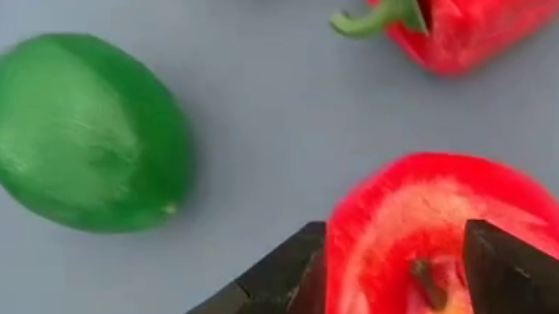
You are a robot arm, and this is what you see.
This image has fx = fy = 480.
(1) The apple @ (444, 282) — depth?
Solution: 0.115 m
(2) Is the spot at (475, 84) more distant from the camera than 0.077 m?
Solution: yes
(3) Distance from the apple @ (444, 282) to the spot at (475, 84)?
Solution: 0.094 m
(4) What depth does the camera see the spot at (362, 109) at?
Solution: 0.193 m
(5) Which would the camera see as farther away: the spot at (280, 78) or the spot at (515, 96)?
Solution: the spot at (280, 78)
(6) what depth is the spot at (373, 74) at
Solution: 0.193 m
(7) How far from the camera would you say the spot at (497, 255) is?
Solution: 0.081 m
